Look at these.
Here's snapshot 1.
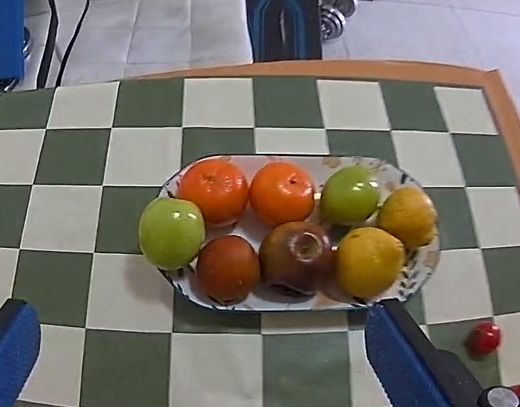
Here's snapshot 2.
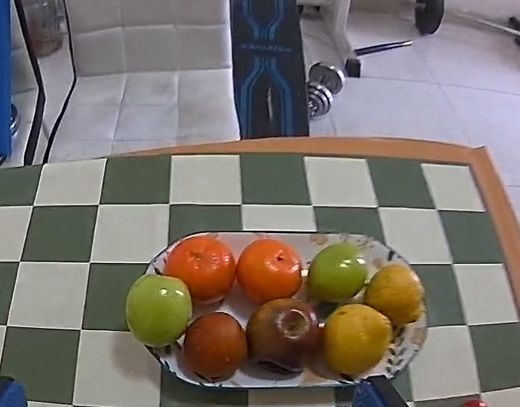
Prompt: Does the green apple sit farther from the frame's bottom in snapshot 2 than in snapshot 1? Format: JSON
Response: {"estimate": "no"}

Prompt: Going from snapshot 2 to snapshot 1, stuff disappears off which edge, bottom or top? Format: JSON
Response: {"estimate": "top"}

